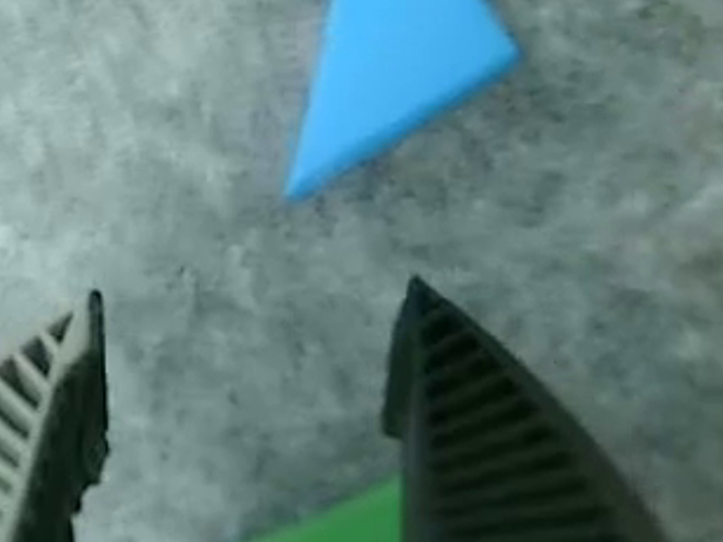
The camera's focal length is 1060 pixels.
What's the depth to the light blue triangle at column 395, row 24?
~13.7 cm
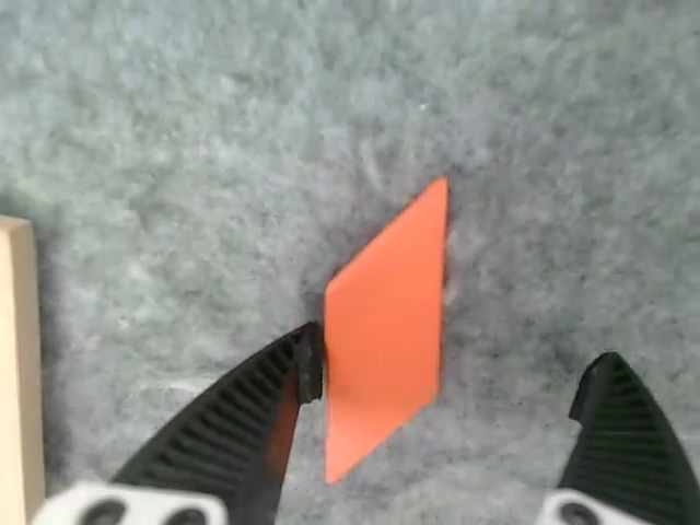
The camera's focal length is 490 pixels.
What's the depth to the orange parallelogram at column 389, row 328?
~11.1 cm
